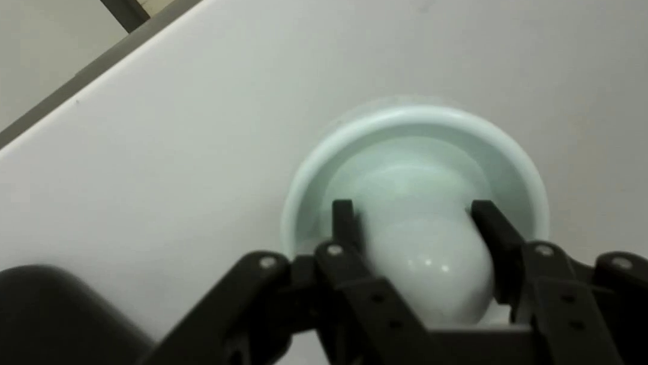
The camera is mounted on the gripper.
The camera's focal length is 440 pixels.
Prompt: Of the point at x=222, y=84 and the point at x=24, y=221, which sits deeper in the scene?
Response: the point at x=24, y=221

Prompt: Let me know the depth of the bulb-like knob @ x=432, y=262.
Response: about 13.5 cm

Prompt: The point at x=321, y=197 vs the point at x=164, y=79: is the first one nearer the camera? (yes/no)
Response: yes

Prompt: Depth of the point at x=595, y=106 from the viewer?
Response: about 24.0 cm

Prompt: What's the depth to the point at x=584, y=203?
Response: about 27.5 cm

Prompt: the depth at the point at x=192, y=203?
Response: about 27.0 cm

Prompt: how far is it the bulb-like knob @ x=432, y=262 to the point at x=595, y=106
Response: about 17.0 cm

